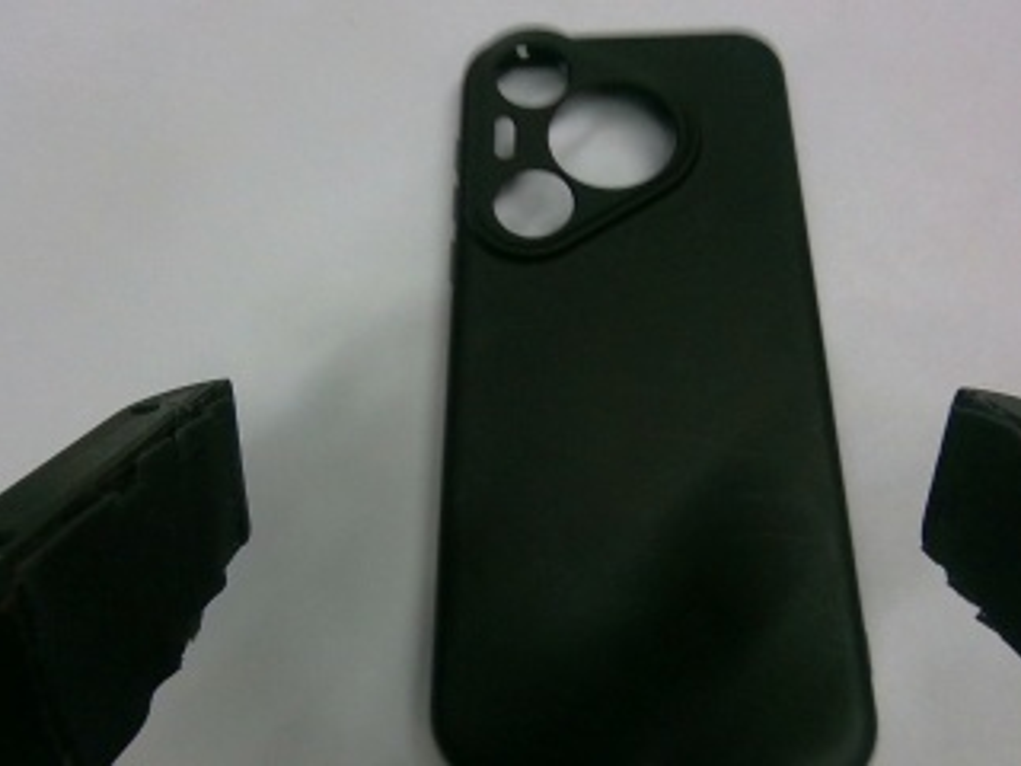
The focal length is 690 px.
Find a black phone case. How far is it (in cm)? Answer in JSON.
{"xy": [649, 623], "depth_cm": 12.3}
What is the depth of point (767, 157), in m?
0.153
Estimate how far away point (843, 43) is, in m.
0.175
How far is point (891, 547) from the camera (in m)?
0.134
